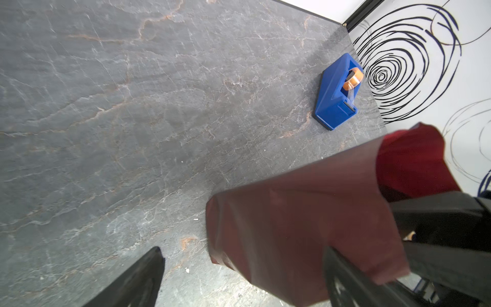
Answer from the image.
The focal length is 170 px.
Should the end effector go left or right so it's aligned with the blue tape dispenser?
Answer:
right
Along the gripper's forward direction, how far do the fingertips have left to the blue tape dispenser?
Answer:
about 0.308 m
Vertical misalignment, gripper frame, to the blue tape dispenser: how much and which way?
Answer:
up 0.036 m
